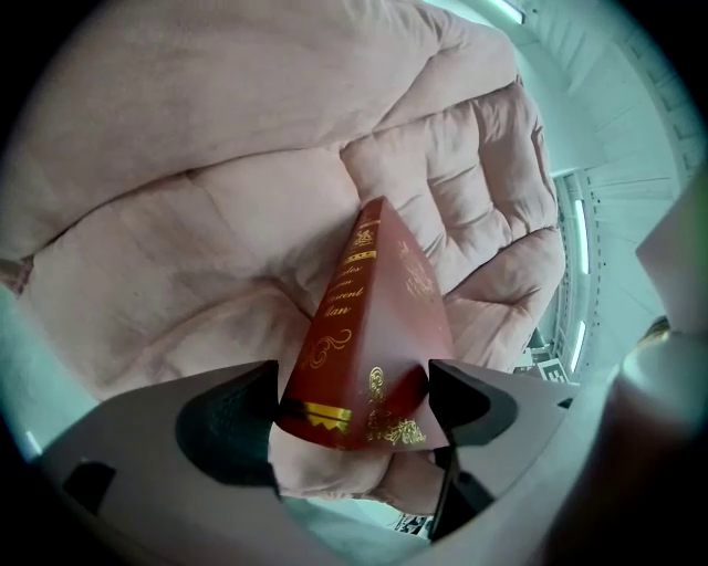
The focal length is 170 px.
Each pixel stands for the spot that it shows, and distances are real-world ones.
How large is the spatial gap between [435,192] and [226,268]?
351 mm

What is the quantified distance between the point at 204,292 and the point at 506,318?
43.2 centimetres

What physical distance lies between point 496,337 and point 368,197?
12.80 inches

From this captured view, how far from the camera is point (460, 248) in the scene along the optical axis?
0.312 m

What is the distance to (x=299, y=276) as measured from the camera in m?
0.177

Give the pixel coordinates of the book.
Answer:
(372, 321)

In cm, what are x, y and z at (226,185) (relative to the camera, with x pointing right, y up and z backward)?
(-9.3, 6.8, -9.4)

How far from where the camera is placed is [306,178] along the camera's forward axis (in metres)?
0.156

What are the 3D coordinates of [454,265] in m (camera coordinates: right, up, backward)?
(0.202, 0.028, -0.314)

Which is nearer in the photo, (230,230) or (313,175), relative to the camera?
(230,230)

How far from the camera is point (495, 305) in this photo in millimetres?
286

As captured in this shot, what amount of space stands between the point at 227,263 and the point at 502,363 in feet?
1.264

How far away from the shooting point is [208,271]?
0.301ft

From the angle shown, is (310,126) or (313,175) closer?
(310,126)

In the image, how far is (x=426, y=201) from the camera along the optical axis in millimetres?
283

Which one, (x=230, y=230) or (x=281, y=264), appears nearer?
(x=230, y=230)

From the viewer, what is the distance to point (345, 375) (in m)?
0.069

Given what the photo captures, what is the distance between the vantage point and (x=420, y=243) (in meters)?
0.296
